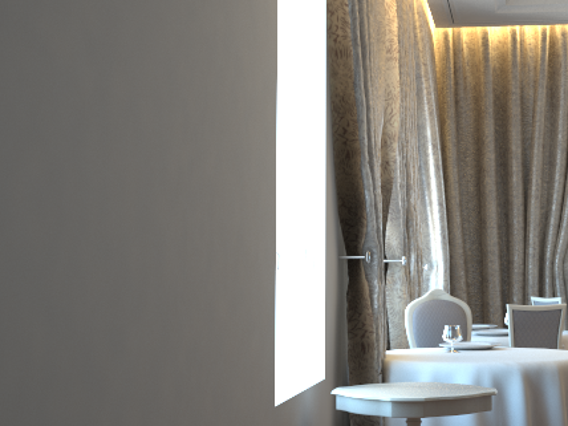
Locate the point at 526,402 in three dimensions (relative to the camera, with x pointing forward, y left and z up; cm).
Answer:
(667, -137, -107)

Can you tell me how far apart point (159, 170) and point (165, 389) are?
2.17 feet

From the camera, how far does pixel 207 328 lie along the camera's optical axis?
414cm

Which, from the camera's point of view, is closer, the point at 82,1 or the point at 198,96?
the point at 82,1

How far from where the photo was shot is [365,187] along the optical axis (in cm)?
698

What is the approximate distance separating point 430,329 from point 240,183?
13.6ft

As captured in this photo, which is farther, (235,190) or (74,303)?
(235,190)

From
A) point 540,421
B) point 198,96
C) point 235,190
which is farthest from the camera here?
point 540,421

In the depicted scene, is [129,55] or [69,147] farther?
[129,55]

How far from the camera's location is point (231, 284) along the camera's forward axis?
448 centimetres

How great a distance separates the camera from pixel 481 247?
1294cm

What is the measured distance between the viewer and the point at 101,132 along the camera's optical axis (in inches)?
122

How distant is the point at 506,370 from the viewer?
672cm

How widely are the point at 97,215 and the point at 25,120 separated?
0.50m

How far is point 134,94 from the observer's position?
3.36 m

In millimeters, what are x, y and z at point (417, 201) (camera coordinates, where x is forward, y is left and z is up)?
(9789, -1112, 98)

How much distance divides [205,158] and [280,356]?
9.00ft

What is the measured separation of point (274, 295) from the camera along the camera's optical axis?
5246mm

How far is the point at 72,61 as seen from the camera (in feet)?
9.49

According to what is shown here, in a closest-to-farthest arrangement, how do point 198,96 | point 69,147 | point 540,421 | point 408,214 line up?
point 69,147, point 198,96, point 540,421, point 408,214

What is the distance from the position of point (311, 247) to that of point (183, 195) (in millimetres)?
2857

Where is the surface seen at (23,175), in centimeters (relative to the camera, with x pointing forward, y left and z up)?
(262, 56, 8)

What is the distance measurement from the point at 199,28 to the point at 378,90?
418 centimetres
